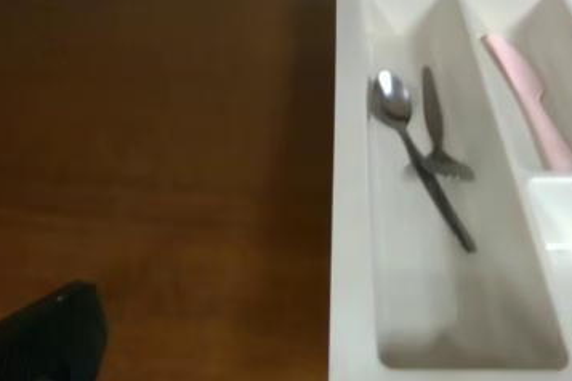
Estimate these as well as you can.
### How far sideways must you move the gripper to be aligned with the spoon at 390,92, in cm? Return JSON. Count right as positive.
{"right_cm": 2.4}

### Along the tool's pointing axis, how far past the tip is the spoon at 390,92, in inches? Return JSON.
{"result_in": 10.3}

